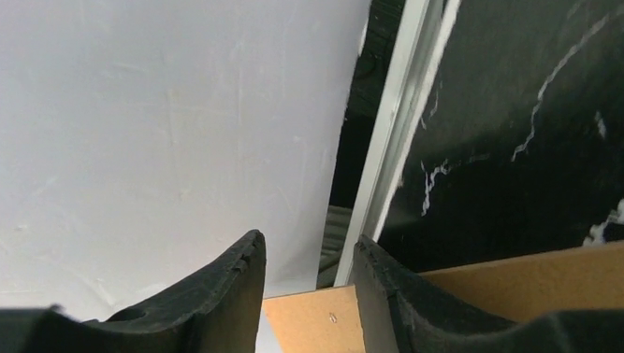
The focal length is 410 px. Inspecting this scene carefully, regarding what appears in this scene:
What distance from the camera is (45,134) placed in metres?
0.123

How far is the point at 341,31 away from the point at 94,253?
0.457ft

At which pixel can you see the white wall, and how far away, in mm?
(113, 105), 132 mm

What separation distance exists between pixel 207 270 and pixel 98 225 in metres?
0.078

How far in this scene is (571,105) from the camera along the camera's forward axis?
7.5 centimetres

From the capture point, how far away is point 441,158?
104 mm

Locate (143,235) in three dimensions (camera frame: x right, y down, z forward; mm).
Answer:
(-73, 26, 174)

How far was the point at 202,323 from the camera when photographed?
0.221 feet

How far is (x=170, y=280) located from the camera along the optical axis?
202 millimetres

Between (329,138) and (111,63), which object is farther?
(329,138)

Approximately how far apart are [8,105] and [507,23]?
0.417ft

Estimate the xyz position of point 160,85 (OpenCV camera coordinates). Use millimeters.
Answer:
(-51, -31, 139)

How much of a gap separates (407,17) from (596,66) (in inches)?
4.38

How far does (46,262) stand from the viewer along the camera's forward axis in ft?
0.493

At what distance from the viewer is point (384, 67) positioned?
0.623 feet

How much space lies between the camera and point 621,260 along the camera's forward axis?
2.82 inches

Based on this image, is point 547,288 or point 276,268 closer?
point 547,288

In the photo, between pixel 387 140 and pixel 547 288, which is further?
pixel 387 140
